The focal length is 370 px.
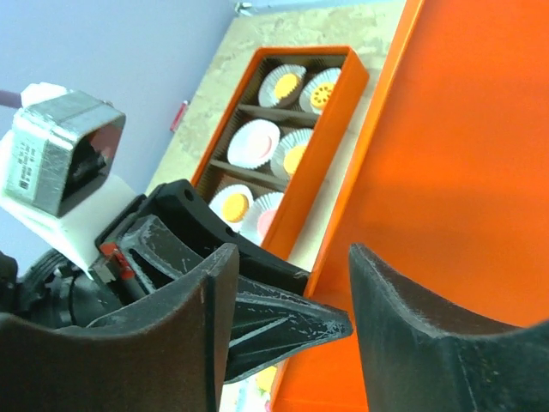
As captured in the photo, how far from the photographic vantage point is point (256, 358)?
201mm

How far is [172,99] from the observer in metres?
0.83

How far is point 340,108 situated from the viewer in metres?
0.51

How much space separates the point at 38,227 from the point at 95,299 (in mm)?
51

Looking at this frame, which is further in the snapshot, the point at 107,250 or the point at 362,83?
the point at 362,83

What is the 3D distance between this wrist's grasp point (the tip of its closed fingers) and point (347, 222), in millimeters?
38

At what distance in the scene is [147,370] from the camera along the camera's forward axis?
0.06 metres

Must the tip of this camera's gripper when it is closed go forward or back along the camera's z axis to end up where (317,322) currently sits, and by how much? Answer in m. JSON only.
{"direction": "forward", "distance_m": 0.043}

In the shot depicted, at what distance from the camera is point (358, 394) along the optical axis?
25.1 cm

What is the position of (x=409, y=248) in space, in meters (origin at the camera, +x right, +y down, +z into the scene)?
(0.067, 0.021, 0.180)

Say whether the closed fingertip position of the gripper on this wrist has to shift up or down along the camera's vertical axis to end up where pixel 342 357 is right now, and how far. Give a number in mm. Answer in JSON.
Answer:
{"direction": "down", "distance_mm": 79}

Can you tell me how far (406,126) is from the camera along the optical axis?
0.496ft

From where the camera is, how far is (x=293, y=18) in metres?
0.70

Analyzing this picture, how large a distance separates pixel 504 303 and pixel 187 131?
683mm

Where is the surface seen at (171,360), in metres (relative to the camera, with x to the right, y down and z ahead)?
(-0.020, 0.031, 0.075)

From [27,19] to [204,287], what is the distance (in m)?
0.71

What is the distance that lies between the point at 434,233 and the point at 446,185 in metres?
0.03

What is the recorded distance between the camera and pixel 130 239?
0.17 meters

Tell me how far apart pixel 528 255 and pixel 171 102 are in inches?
30.54

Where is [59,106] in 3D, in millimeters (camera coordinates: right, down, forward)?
(-85, -40, 153)

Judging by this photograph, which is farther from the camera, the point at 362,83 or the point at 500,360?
the point at 362,83

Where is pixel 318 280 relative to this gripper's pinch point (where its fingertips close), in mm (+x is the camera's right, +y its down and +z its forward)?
(16, 21, 43)

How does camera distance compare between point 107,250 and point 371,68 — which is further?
point 371,68

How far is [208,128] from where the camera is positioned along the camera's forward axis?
734mm

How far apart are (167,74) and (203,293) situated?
792 millimetres

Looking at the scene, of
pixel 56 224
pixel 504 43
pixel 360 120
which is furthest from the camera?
pixel 360 120

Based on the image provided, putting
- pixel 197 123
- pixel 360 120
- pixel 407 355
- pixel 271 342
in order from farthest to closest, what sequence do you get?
1. pixel 197 123
2. pixel 360 120
3. pixel 271 342
4. pixel 407 355
